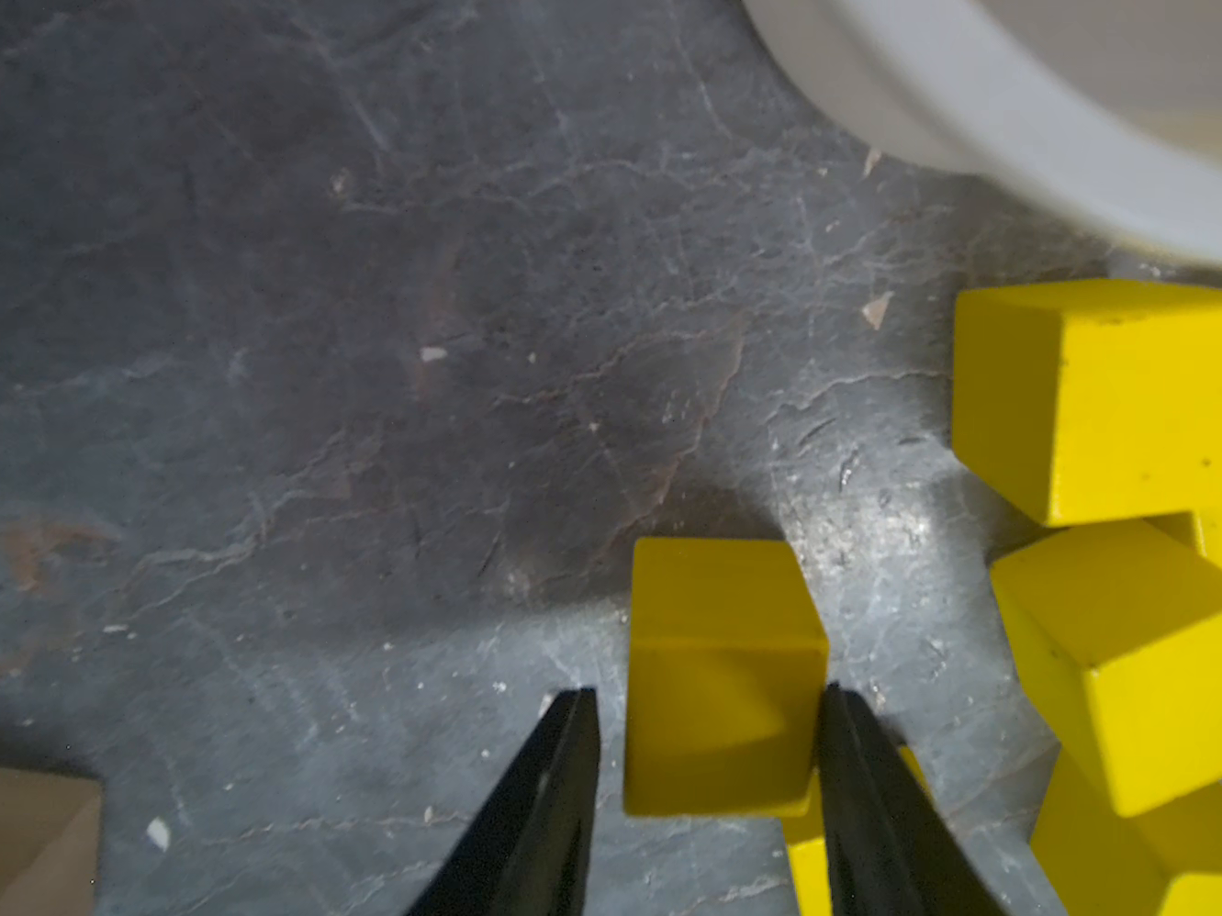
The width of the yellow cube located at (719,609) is 3 centimetres.
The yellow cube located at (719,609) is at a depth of 10 centimetres.
